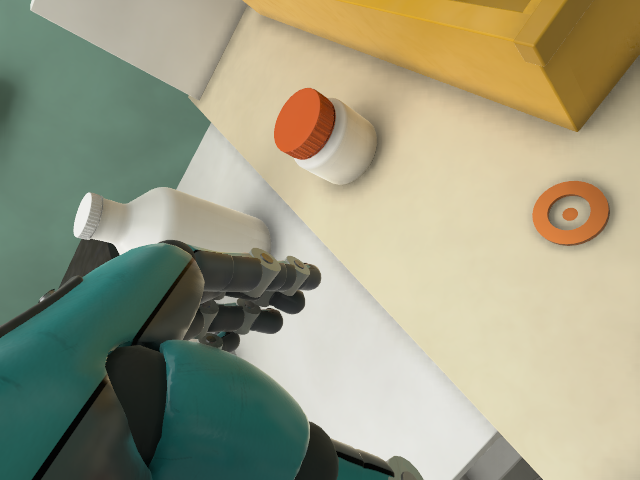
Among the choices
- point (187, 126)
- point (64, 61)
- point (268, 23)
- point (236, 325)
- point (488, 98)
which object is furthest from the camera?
point (187, 126)

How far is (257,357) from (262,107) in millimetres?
563

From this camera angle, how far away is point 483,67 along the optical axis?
0.429 metres

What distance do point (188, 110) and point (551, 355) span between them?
6.437ft

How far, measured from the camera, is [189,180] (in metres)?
1.203

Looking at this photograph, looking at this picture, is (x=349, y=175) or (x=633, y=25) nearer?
(x=633, y=25)

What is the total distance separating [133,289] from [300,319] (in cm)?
67.7

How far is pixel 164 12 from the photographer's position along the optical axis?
1029 mm

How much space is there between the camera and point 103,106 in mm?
1779

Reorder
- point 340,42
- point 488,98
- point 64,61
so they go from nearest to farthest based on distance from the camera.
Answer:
point 488,98
point 340,42
point 64,61

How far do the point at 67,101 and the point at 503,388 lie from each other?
6.436 feet

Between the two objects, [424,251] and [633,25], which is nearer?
[633,25]

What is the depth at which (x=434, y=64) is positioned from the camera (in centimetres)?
52.6

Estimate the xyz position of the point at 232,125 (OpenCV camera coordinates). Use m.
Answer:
(-0.224, -0.293, 1.009)

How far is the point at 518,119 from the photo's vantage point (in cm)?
49.0

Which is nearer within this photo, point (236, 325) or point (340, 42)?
point (236, 325)

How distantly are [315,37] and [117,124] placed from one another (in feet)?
4.522

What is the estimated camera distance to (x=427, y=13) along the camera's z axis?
40.6cm

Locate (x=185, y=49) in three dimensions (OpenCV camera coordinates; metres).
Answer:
(-0.375, -0.531, 1.100)

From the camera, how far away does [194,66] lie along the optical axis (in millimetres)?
1135

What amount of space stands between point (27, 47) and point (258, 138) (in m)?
1.293

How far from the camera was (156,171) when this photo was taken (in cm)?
206.0

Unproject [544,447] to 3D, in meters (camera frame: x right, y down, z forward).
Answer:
(0.222, 0.206, 0.391)
